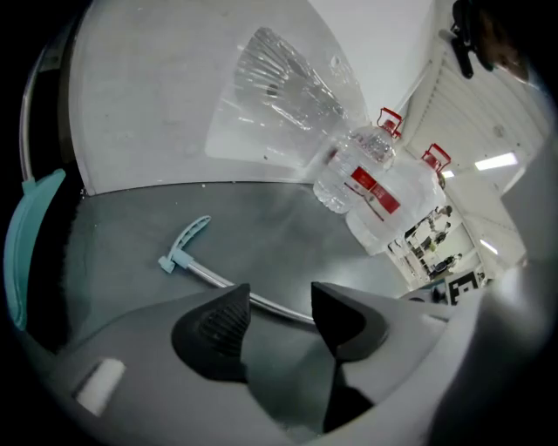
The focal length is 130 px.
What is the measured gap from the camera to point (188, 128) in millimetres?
202

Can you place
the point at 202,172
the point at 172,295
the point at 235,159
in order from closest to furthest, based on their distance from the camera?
1. the point at 172,295
2. the point at 202,172
3. the point at 235,159

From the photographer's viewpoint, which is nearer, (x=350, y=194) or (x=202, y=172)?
(x=202, y=172)

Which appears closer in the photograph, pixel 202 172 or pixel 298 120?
pixel 202 172

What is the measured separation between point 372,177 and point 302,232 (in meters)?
0.402

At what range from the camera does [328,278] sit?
0.336 m

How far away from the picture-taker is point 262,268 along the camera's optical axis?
0.267 m

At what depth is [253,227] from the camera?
33.2cm

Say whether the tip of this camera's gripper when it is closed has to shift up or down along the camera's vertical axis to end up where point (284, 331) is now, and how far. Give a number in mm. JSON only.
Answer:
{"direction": "down", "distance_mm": 143}

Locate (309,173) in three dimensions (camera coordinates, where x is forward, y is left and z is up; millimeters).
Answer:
(658, -150, 254)

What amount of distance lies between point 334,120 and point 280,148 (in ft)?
0.862

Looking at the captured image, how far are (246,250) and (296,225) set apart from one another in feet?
0.656

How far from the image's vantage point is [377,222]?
47.9cm

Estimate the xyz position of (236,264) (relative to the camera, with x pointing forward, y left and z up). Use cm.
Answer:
(24.5, 8.6, -8.4)

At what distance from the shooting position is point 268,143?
1.265ft

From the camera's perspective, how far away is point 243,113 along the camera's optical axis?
25.9 centimetres

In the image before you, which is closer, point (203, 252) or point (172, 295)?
point (172, 295)

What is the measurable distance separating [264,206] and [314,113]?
1.208ft

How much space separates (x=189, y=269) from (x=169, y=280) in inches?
1.48

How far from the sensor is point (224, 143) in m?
0.292

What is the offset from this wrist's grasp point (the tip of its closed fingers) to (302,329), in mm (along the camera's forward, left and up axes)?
(98, -33, -153)

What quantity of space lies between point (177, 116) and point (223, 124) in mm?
106

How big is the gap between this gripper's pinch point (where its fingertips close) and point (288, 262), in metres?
0.207

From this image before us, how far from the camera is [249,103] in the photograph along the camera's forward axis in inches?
9.62

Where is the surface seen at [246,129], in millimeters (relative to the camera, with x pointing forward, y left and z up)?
(301, 91, 247)

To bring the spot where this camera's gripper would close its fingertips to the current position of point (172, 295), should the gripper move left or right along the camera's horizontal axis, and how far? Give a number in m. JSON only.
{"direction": "left", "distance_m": 0.174}

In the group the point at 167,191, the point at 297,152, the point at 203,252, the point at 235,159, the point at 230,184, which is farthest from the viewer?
the point at 297,152
